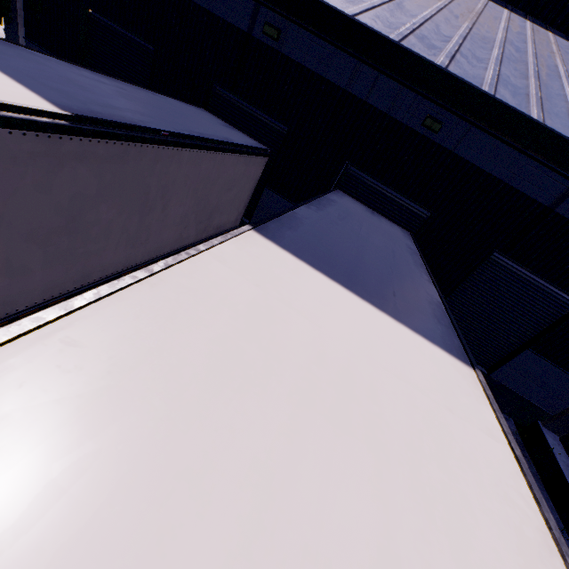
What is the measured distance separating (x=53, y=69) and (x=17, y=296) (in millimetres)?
3445

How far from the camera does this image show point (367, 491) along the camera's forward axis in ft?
4.00

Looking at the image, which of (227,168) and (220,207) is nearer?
(227,168)

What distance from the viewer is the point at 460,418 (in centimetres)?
200

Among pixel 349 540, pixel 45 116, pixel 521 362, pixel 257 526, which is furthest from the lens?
pixel 521 362

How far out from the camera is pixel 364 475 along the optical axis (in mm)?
1273

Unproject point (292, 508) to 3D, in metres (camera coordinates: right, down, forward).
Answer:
(0.03, 0.81, 1.02)

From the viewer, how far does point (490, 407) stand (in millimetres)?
2328

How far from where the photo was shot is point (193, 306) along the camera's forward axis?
1619 mm

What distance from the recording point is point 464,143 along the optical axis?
7.43 m

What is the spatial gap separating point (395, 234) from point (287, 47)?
5.94m

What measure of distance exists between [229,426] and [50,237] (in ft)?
13.1

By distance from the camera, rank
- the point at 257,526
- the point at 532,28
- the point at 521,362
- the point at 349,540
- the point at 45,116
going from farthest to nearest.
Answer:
the point at 521,362
the point at 532,28
the point at 45,116
the point at 349,540
the point at 257,526

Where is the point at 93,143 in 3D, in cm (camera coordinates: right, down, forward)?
(-235, -174, 351)

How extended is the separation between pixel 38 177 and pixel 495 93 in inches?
184

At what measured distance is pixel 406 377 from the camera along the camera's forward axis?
2.09 meters

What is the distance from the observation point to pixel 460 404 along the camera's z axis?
2.14m

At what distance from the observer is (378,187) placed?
8.76 metres

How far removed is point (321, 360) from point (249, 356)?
500 mm

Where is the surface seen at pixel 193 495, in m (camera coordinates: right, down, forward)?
(-0.29, 0.68, 0.92)

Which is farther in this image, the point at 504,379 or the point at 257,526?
the point at 504,379

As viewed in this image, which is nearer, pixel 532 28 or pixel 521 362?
pixel 532 28

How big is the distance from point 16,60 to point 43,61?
78 centimetres
